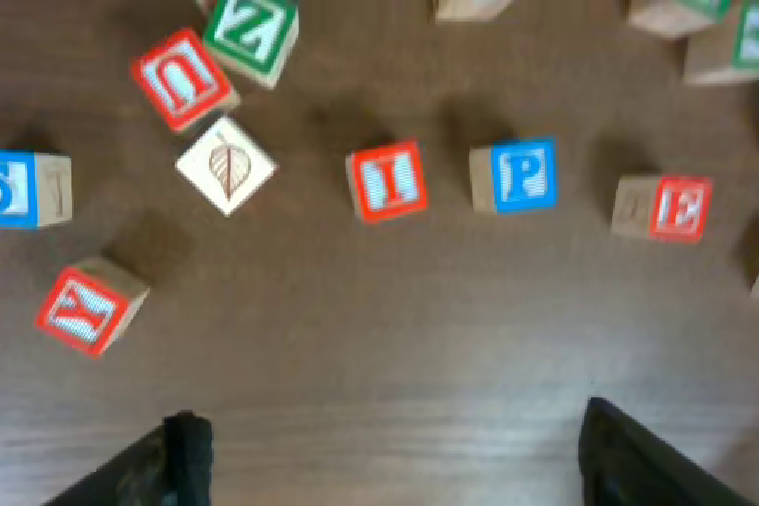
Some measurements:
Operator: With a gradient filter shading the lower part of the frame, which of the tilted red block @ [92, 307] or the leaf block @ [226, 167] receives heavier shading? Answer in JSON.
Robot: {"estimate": "the tilted red block"}
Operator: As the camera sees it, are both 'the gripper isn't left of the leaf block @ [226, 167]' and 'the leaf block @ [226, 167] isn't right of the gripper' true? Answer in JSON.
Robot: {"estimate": "yes"}
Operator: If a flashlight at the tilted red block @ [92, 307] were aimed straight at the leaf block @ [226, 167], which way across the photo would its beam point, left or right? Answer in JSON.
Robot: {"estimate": "right"}
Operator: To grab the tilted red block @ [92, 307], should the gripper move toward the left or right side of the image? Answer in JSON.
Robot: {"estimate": "left"}
